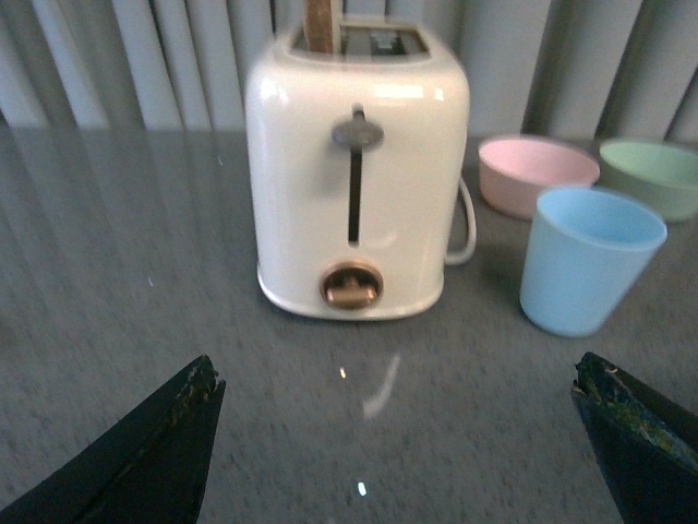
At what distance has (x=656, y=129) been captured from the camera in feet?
2.055

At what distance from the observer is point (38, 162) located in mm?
497

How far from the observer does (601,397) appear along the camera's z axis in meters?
0.089

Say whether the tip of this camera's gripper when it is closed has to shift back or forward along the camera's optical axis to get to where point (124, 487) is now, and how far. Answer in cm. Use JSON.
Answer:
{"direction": "back", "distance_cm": 3.7}

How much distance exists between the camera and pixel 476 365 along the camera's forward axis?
0.897ft

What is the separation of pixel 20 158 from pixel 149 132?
0.150 m

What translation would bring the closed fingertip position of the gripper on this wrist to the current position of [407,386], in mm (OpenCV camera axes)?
(26, 49, 155)

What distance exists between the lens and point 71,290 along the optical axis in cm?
31.8

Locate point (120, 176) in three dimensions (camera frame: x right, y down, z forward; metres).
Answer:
(-0.250, -0.101, 0.474)

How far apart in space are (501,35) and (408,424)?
19.78 inches

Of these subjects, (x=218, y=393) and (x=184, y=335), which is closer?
(x=218, y=393)

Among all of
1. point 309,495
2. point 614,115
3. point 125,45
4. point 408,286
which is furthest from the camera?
point 614,115

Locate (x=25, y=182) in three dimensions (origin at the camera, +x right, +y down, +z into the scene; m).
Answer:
(-0.341, -0.090, 0.455)

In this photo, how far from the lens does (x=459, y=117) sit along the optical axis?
21.9cm

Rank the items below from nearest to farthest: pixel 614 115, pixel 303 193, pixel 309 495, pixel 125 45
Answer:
pixel 309 495
pixel 303 193
pixel 125 45
pixel 614 115

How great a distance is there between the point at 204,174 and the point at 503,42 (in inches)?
15.74

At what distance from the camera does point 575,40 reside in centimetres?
55.4

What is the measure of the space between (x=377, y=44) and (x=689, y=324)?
0.318 metres

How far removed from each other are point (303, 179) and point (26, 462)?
197 mm

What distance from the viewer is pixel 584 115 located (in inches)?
23.83

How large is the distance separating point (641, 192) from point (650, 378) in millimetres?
225

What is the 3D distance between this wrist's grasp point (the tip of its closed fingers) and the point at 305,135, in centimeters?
14.3

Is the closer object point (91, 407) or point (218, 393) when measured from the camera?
point (218, 393)

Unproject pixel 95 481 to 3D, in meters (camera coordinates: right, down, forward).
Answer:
(-0.037, 0.031, 0.063)

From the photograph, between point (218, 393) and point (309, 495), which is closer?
point (218, 393)

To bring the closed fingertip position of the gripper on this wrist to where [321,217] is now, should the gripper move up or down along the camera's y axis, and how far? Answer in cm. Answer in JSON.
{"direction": "up", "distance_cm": 4.9}

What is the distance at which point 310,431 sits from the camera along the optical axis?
232 millimetres
